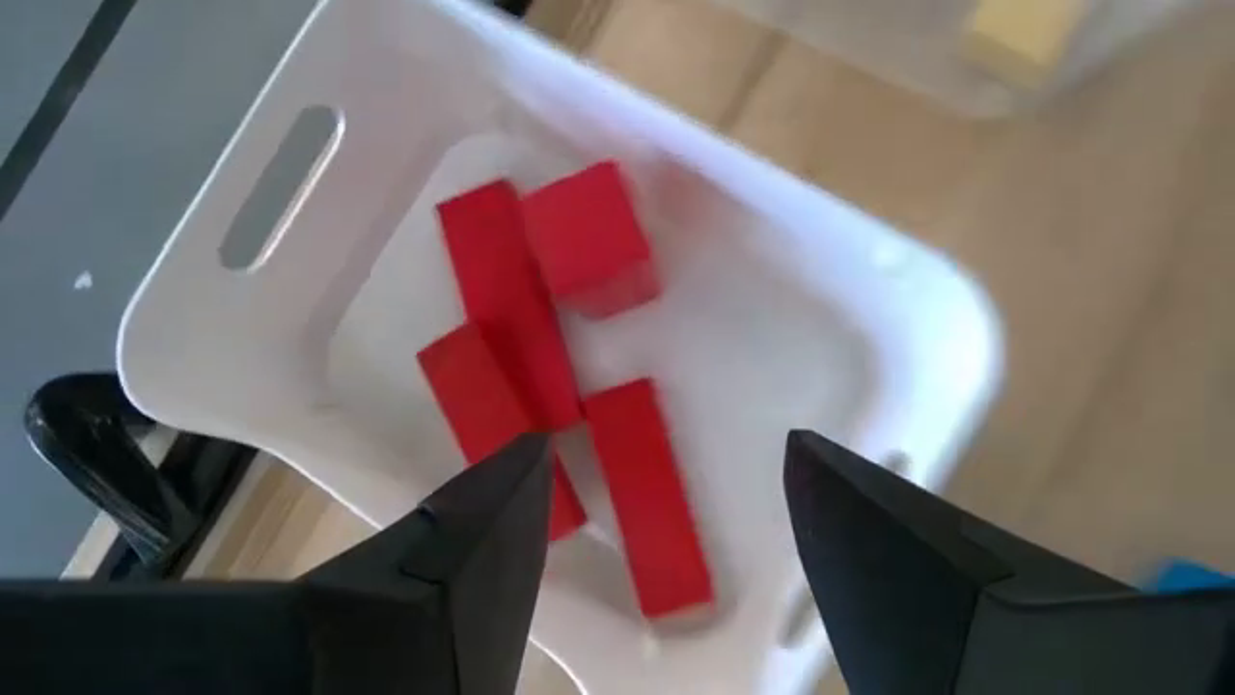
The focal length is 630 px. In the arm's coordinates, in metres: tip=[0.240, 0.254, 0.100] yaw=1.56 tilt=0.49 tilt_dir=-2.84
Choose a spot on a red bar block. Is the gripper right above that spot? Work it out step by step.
Red bar block: at (508, 305)
Spot straight below the gripper: (703, 444)
Gap right in the image ≈ -0.066 m
Gap up in the image ≈ 0.048 m
Image right, in the arm's axes = (cos(yaw), sin(yaw)) = (cos(1.56), sin(1.56)) = (0.011, 1.000)
Image up, in the arm's axes = (-sin(yaw), cos(yaw)) = (-1.000, 0.011)
Move = gap right × image right + gap up × image up = -0.066 × (0.011, 1.000) + 0.048 × (-1.000, 0.011) = (-0.049, -0.065) m
Goal = tip + move = (0.240, 0.254) + (-0.049, -0.065) = (0.191, 0.189) m
Length of the move = √((-0.049)² + (-0.065)²) = 0.081 m
Lined up (within 0.02 m)? 0.081 ≥ 0.02, so no
